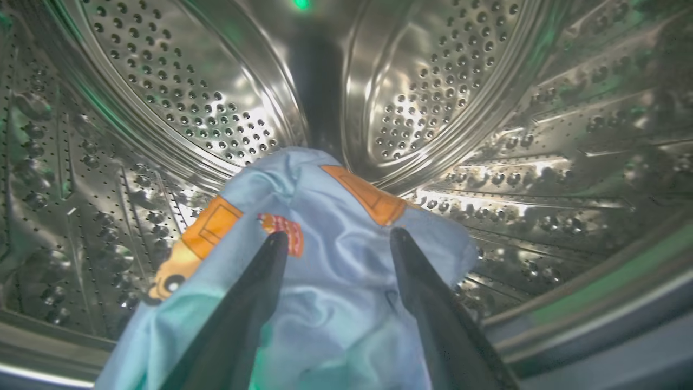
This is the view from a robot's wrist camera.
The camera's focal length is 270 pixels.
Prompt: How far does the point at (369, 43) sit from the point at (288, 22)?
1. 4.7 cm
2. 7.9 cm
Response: 2.

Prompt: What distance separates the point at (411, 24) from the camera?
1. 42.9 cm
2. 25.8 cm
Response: 2.

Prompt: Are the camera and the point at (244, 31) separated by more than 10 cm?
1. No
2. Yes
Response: 2.

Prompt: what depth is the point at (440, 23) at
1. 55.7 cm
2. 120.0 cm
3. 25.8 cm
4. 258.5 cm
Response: 3.

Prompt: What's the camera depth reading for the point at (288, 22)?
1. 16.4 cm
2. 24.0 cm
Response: 2.

